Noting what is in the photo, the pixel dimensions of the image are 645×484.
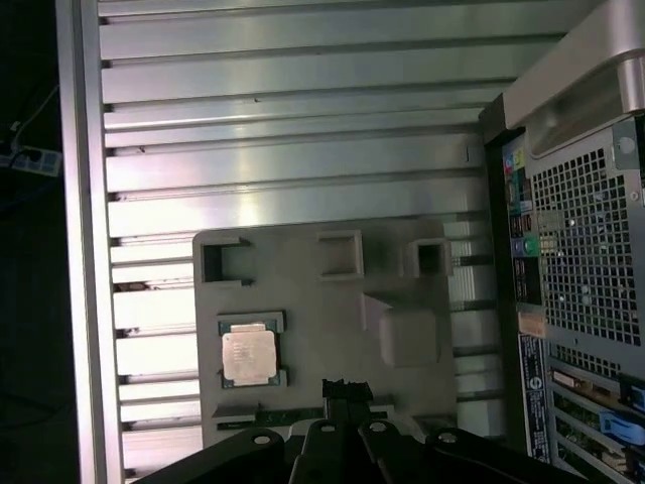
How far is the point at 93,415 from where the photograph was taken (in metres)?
0.34

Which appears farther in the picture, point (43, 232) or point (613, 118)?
point (43, 232)

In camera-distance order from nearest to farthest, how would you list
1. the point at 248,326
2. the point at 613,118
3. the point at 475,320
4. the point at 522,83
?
the point at 613,118 < the point at 522,83 < the point at 248,326 < the point at 475,320

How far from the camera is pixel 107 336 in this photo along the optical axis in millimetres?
341

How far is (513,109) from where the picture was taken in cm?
28.8

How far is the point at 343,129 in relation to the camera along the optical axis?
354 millimetres

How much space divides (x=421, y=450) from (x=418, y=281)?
251mm

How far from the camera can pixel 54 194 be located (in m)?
1.14

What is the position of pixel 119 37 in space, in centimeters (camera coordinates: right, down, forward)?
(-18.1, -18.6, 35.1)

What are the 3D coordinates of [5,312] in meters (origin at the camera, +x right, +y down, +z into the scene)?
(-0.902, 0.185, 1.121)

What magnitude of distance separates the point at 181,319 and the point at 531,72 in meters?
0.33

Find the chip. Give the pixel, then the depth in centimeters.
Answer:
(248, 356), 32.3 centimeters

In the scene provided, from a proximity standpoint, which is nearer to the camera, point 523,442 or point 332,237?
point 332,237

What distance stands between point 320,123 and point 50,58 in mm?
1230

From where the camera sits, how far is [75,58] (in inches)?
13.80

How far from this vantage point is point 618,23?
0.19 m

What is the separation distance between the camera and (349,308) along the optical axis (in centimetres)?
34.1

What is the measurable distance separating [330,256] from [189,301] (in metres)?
0.13
